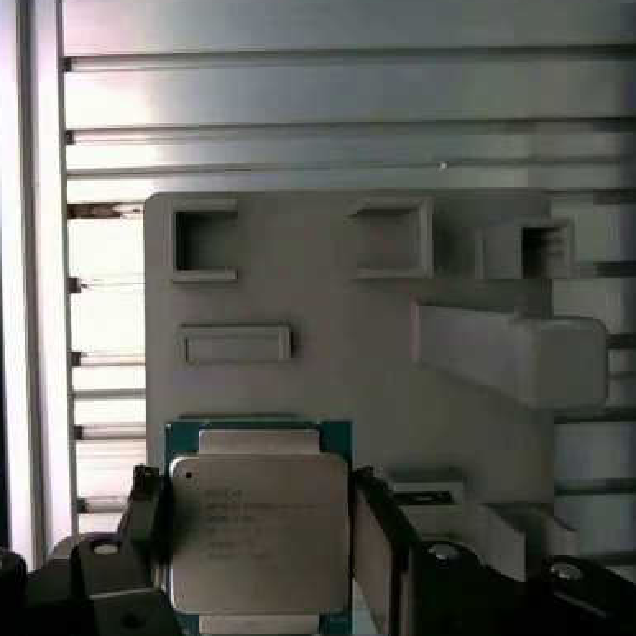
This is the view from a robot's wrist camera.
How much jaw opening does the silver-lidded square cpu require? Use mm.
40

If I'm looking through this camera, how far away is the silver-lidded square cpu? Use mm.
150

